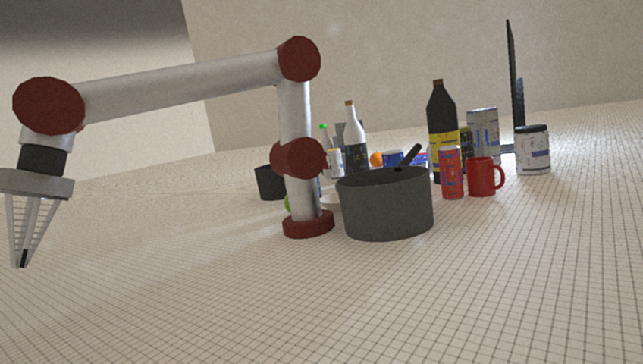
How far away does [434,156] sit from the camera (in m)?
1.07

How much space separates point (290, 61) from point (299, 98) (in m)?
0.08

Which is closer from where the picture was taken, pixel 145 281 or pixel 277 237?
pixel 145 281

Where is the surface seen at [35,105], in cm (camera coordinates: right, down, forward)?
(-45.6, -12.1, 55.9)

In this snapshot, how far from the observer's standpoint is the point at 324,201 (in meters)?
1.00

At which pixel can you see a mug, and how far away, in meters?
[482, 177], 0.859 meters

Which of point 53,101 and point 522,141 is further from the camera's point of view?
point 522,141

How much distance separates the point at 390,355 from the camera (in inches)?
14.70

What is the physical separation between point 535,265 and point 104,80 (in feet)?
2.52

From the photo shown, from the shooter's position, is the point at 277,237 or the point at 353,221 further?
the point at 277,237

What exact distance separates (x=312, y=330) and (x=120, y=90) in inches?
20.60

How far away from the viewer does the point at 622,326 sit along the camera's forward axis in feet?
1.17

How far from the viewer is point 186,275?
0.69m

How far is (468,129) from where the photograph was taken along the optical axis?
1.12 m

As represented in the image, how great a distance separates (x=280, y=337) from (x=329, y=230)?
0.38m

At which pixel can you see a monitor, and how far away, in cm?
(519, 92), 136.9 cm

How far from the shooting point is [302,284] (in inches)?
22.41

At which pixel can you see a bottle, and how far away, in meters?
(441,124), 1.024 meters

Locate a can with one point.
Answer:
[335,164]

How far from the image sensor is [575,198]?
0.75 metres

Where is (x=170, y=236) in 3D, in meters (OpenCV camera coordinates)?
(-0.433, 0.156, 1.009)
